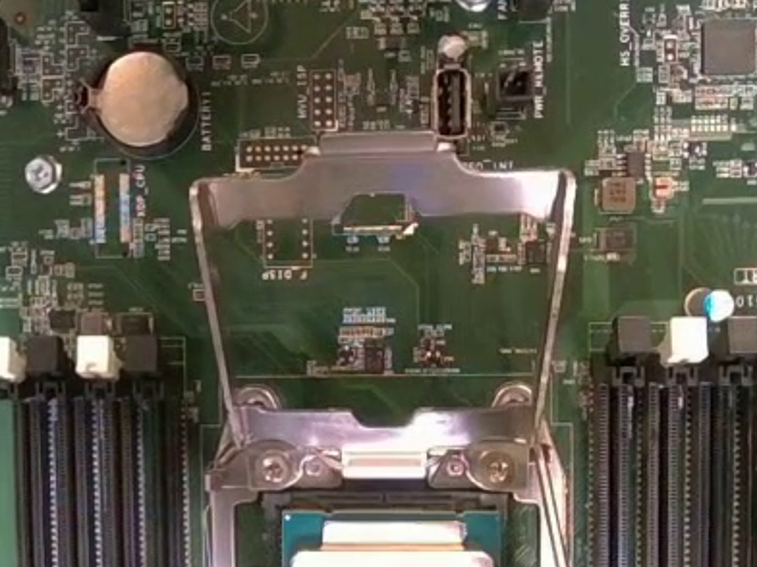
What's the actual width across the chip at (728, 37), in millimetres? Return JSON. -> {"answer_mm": 11}
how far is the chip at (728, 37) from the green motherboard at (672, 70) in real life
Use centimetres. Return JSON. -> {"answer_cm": 1.3}
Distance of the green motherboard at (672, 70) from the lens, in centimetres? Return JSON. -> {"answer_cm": 15.7}
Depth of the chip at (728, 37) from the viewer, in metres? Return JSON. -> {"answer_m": 0.156}
